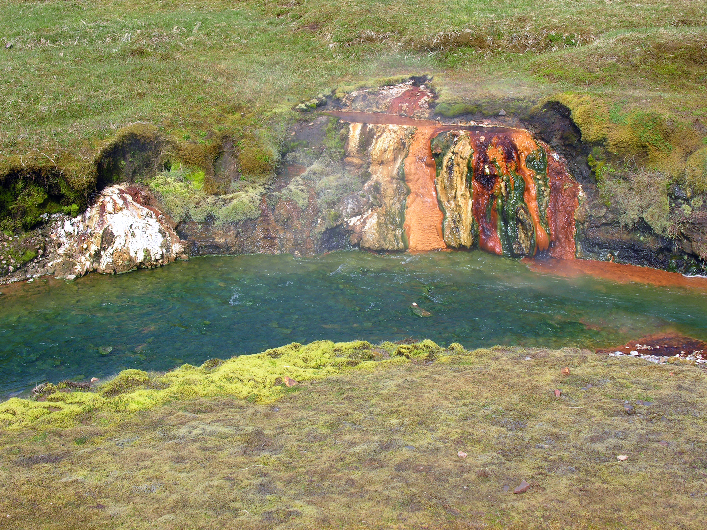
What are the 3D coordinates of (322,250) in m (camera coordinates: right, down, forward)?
(-1.24, -0.57, 19.23)

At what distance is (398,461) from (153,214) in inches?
595

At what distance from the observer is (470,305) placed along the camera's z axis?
1504cm

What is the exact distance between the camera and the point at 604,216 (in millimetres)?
18453

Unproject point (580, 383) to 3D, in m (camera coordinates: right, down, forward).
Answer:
(4.75, 2.49, 10.06)

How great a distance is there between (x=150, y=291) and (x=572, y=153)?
56.5 ft

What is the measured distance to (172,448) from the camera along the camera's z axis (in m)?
7.68

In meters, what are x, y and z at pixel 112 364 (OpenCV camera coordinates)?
(-6.02, 2.48, 12.03)

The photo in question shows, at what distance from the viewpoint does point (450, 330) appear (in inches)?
540

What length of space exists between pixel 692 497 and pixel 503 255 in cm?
1304

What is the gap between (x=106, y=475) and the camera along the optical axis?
21.8ft

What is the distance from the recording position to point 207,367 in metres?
11.8

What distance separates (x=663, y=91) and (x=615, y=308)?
12581mm

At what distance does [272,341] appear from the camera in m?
13.4

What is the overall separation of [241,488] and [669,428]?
22.8 ft

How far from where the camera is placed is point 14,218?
57.0 ft

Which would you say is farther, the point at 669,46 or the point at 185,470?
the point at 669,46

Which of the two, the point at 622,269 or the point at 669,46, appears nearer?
the point at 622,269

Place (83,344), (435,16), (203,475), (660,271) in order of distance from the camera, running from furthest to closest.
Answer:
1. (435,16)
2. (660,271)
3. (83,344)
4. (203,475)

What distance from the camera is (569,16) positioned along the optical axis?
29.7 metres

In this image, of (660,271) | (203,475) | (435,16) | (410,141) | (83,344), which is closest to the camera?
(203,475)

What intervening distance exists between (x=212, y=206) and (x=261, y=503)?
15.3 metres
